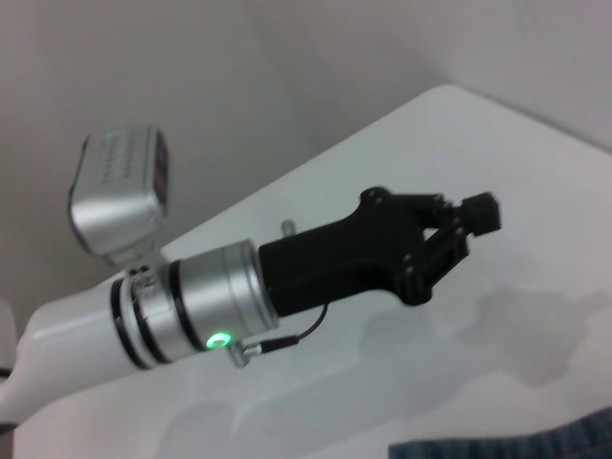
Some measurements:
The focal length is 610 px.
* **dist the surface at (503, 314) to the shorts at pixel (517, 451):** 10.6 centimeters
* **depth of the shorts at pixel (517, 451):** 36.4 centimeters
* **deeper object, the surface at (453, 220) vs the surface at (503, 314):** The surface at (503, 314)
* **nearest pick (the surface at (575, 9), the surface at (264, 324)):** The surface at (264, 324)
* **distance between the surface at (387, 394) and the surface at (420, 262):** 12.4 centimeters
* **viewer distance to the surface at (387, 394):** 42.9 centimeters
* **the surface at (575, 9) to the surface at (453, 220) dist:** 21.9 centimeters
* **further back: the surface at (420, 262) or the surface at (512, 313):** The surface at (512, 313)
